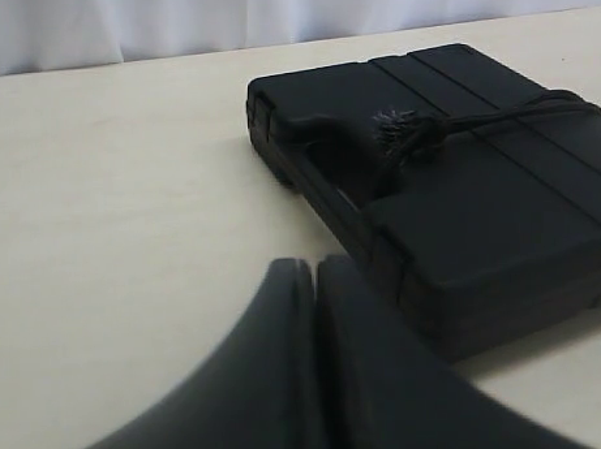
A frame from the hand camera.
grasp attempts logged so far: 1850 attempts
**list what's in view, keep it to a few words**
black case, dark cord with frayed end, table, white curtain, gripper fingers

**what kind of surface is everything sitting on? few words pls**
Pale, light-coloured tabletop

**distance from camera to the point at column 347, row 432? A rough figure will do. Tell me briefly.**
Estimated at 67 mm.

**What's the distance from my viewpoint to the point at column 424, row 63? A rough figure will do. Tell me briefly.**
The point at column 424, row 63 sits about 512 mm away.

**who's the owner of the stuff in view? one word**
Unknown

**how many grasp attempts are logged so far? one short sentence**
1850 grasp attempts are logged so far.

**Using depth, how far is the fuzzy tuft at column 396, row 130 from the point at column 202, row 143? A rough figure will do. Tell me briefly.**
roughly 185 mm

